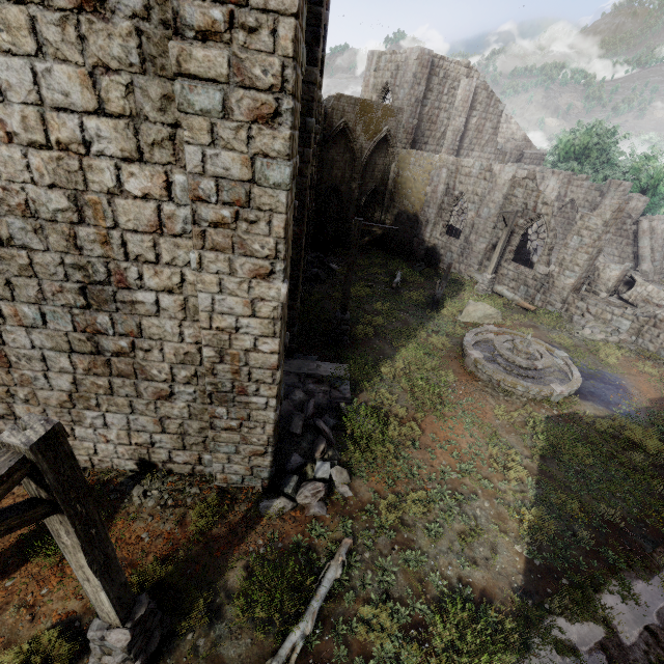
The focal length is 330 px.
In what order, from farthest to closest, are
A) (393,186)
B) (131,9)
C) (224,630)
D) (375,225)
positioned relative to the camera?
(393,186)
(375,225)
(224,630)
(131,9)

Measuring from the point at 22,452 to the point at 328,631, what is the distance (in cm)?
551

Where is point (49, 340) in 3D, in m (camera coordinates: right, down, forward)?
(-4.99, 0.16, 5.86)

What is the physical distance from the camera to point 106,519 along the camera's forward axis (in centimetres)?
666

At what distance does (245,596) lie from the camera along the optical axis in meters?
5.80

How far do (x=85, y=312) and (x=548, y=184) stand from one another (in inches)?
1409

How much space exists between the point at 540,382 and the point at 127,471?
12.6 metres

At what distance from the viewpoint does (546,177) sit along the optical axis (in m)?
30.0

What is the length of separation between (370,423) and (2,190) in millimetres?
8336

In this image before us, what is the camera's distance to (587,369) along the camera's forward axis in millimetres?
12992

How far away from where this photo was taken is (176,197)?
183 inches

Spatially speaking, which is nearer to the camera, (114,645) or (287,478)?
(114,645)

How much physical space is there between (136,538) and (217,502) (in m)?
1.52

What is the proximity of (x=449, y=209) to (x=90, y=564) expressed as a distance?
24589 millimetres

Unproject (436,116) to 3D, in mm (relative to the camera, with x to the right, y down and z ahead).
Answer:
(8087, -16697, 25750)

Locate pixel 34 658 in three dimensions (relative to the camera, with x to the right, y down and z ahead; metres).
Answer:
(-4.41, 4.84, 4.93)

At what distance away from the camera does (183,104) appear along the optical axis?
3818 mm

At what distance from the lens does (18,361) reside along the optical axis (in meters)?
6.09

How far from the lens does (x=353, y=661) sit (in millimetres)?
5227

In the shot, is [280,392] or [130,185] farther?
[280,392]

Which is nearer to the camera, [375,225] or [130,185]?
[130,185]

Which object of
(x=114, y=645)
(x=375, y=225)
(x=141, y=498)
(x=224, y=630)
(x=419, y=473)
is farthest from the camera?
(x=375, y=225)

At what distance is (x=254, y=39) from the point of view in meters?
3.54
